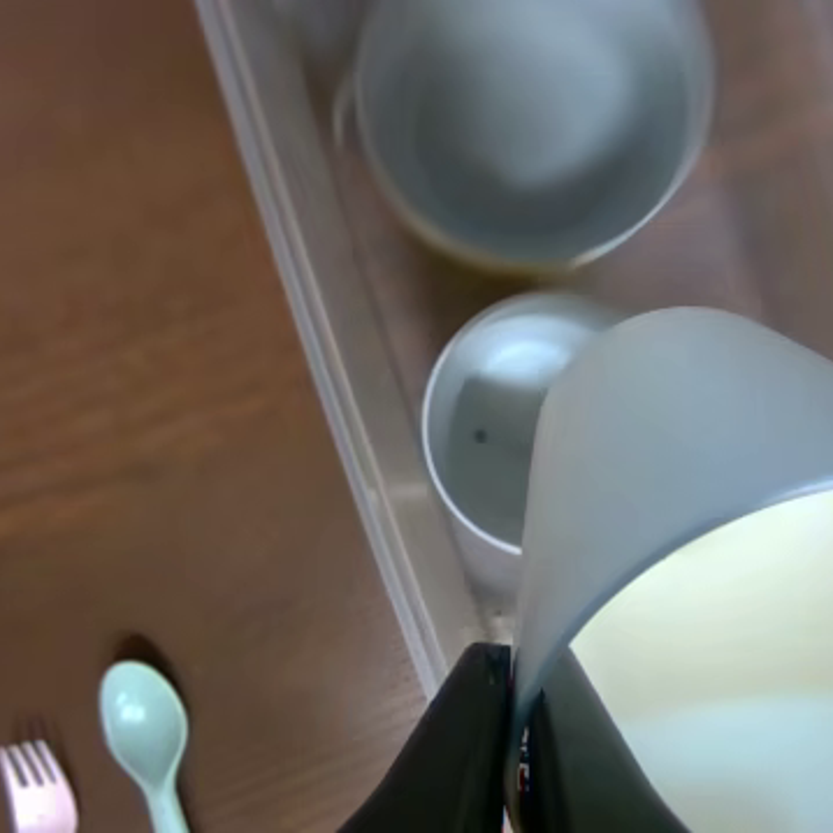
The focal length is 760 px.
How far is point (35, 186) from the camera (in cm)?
30.3
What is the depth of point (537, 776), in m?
0.066
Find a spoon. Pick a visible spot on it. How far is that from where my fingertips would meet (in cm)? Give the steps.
Where the fingertips would meet: at (498, 684), depth ≈ 9.5 cm
Spoon: at (142, 713), depth ≈ 31.5 cm
Forward = object depth - fingertip depth = 31.5 - 9.5 = 22.0 cm
Right of the fingertips ≈ -15.2 cm
Down from the fingertips ≈ 9.1 cm
Straight-line distance = √(forward² + right² + down²) = √(22.0² + (-15.2)² + 9.1²) = 28.2 cm
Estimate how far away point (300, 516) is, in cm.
31.8
